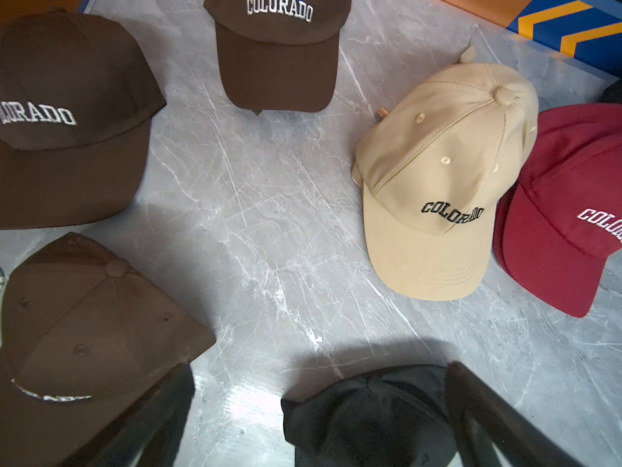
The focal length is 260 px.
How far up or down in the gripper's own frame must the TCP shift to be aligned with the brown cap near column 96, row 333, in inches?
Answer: For the arm to point straight at the brown cap near column 96, row 333, its up/down shift in gripper coordinates is 2.7 inches down.
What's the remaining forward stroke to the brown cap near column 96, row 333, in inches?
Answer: 3.2 inches along the approach axis.
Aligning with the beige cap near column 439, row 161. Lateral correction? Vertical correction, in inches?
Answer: Shift it 4.5 inches to the right and 1.1 inches up.
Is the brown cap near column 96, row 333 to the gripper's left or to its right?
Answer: That's left.
